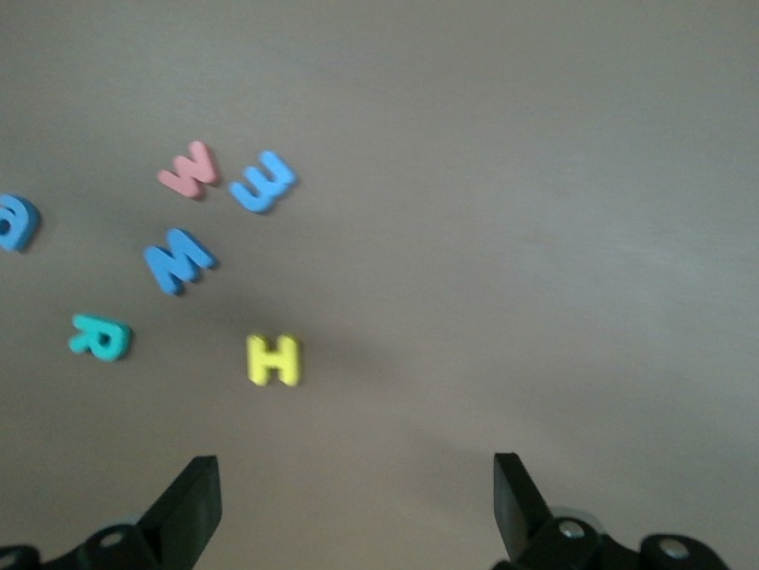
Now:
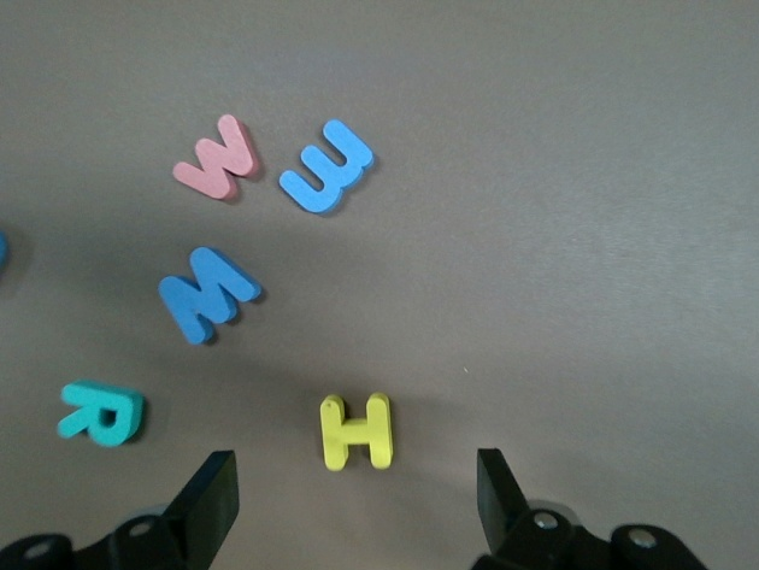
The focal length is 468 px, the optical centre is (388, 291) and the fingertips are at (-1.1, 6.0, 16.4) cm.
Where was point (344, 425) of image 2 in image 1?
[265, 354]
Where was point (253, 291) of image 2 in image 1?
[210, 260]
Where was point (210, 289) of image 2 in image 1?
[179, 257]
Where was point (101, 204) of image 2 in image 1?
[106, 194]
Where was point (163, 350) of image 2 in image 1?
[145, 296]
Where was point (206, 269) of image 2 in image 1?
[178, 243]
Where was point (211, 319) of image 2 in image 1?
[180, 278]
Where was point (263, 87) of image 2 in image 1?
[221, 124]
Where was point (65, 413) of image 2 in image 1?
[74, 335]
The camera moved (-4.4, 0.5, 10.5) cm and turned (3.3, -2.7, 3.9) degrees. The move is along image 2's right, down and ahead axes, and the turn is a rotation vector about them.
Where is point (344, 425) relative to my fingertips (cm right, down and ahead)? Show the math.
Match in image 1: (265, 354)
Lens distortion: small
Corrected for the turn = (265, 354) rotated by (-3.3, 2.7, -3.9) degrees = (293, 388)
Parallax in x = 293 − 344 = -51 px
Pixels from centre = 293 − 388 = -95 px
Depth = (focal length × move right − pixels from centre × move ahead) / parallax = (468 × (-4.4) − (-95) × 10.5) / (-51) = (-2059.2 − (-997.5)) / (-51) = -1061.7 / (-51) = 20.8 cm
Right of the camera = (x − centre x) × depth / focal length = (344 − 388) × 20.8 / 468 = -2.0 cm
Down from the camera = (y − centre y) × depth / focal length = (425 − 291) × 20.8 / 468 = 6.0 cm
From the fingertips = (right, down, depth) − fingertips = (-2.0, 6.0, 20.8) − (-1.1, 6.0, 16.4) = (-0.9, 0.0, 4.4) cm
Between the fingers? no
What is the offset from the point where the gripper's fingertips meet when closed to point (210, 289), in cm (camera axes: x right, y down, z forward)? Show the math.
Match in image 1: (179, 257)
Lens distortion: small, but the shift is too small to rely on once the turn is undone
Estimated depth ≈ 20.0 cm
Right of the camera = (x − centre x) × depth / focal length = (210 − 388) × 20.0 / 468 = -7.6 cm
Down from the camera = (y − centre y) × depth / focal length = (289 − 291) × 20.0 / 468 = -0.1 cm
From the fingertips = (right, down, depth) − fingertips = (-7.6, -0.1, 20.0) − (-1.1, 6.0, 16.4) = (-6.5, -6.1, 3.6) cm
Between the fingers? no
